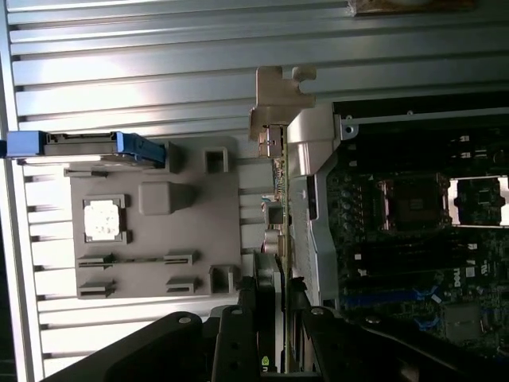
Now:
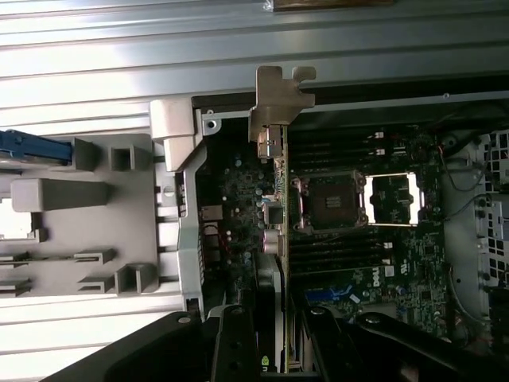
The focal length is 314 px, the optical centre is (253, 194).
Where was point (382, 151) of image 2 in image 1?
[468, 154]
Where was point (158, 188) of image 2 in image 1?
[242, 190]
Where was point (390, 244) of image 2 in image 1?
[474, 245]
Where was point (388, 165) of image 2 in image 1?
[470, 168]
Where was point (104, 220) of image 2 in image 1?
[188, 222]
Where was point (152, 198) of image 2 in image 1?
[236, 200]
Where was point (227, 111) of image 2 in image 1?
[364, 117]
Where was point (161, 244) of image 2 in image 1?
[243, 246]
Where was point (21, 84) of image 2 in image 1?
[106, 87]
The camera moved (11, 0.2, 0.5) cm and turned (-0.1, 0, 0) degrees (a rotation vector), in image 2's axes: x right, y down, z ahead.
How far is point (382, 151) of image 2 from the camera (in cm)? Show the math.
Same point in image 1: (468, 154)
Lens distortion: small
Corrected for the turn = (468, 154) rotated by (0.1, 0, 0) degrees = (468, 153)
Disparity in x = 468 - 382 = 86 px
Pixels from centre = 468 - 253 = 215 px
Depth = (focal length * move right - pixels from centre * move ahead) / disparity = (314 * 11 - 215 * 0.5) / 86 = (3454 - 107.5) / 86 = 3346.5 / 86 = 38.9 cm
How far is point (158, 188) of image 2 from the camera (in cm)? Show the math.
Same point in image 1: (242, 190)
Lens distortion: small
Corrected for the turn = (242, 190) rotated by (0.1, 0, 0) degrees = (242, 189)
Disparity in x = 242 - 158 = 84 px
Pixels from centre = 242 - 253 = -11 px
Depth = (focal length * move right - pixels from centre * move ahead) / disparity = (314 * 11 - (-11) * 0.5) / 84 = (3454 - (-5.5)) / 84 = 3459.5 / 84 = 41.2 cm
